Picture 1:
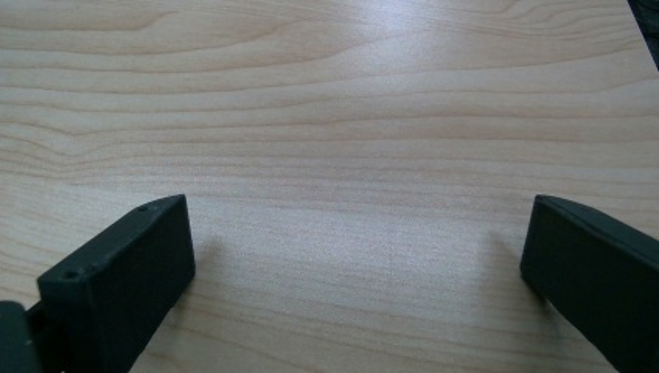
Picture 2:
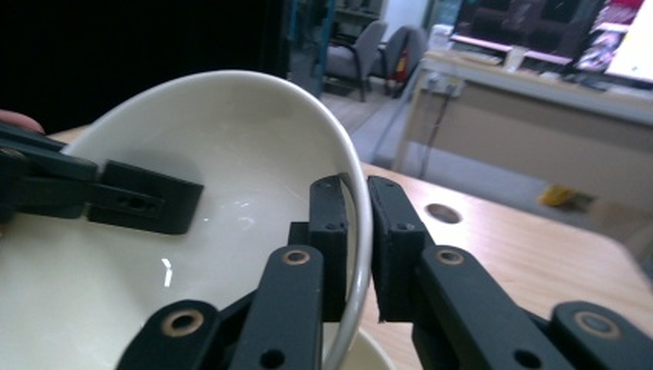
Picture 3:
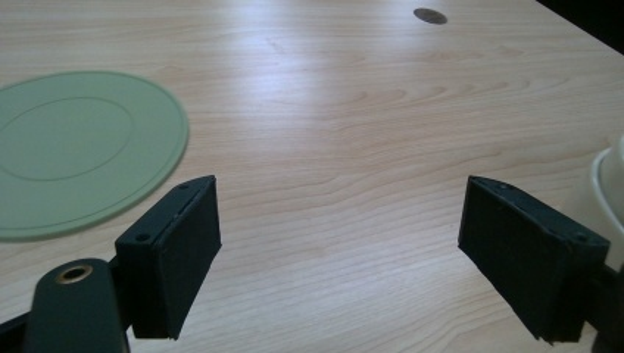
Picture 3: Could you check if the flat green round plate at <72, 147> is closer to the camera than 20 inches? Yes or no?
yes

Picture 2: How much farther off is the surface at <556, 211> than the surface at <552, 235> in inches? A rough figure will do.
59 inches

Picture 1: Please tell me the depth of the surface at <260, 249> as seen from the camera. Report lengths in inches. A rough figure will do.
4 inches

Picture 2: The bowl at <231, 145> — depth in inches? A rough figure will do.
6 inches

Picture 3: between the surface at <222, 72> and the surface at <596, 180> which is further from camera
the surface at <222, 72>

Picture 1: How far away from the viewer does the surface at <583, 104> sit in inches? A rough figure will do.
5 inches

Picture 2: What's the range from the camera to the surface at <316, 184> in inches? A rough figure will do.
4 inches

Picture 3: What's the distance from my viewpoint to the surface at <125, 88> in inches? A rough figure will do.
10 inches

